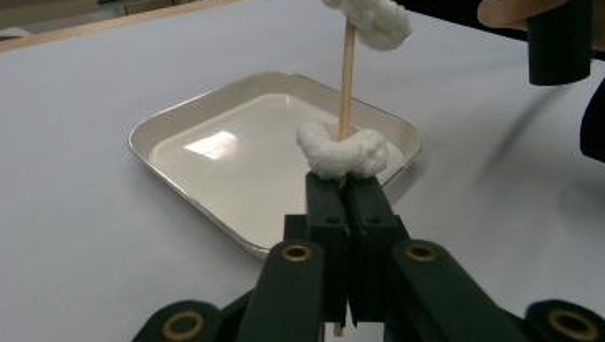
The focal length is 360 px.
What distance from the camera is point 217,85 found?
318 mm

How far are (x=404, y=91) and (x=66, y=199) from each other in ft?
0.91

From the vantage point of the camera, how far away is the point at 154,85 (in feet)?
1.03

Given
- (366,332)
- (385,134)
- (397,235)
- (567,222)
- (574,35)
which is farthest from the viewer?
(385,134)

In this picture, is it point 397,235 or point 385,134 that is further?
point 385,134

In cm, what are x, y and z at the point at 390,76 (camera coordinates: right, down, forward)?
(8.7, -9.3, 35.4)

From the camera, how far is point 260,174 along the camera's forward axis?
0.742 feet

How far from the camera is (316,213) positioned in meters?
0.08

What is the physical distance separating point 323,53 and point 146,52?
0.601 feet

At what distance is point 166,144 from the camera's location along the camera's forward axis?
24.4 centimetres

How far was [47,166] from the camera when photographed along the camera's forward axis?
22.4cm

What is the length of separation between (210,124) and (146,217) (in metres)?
0.09

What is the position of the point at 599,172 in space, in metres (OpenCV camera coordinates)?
(0.208, 0.001, 0.250)

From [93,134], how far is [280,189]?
14.3cm

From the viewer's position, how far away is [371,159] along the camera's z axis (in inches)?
3.81

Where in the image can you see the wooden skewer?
[347,76]

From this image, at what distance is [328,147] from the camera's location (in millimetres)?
95

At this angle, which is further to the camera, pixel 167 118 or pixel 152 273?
pixel 167 118
